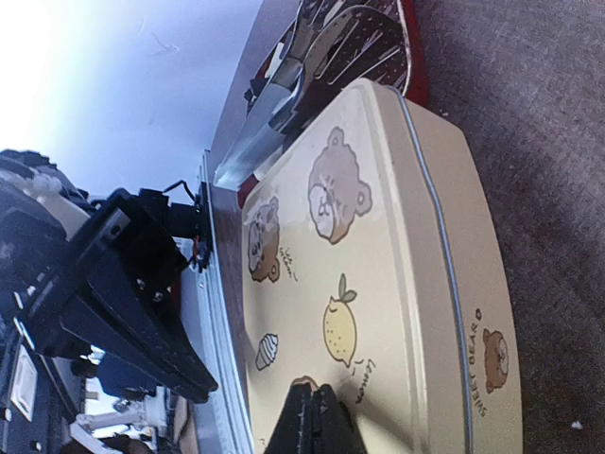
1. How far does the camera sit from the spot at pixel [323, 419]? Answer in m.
Roughly 0.070 meters from the viewpoint.
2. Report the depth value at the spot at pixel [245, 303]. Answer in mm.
It's roughly 160 millimeters from the lens.
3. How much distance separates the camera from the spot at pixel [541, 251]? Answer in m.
That's 0.085 meters.
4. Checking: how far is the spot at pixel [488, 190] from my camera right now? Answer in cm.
10.6 centimeters from the camera.
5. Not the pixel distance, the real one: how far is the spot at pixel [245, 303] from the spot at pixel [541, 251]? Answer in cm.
roughly 13.5 centimeters
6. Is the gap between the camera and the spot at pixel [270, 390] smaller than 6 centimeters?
No
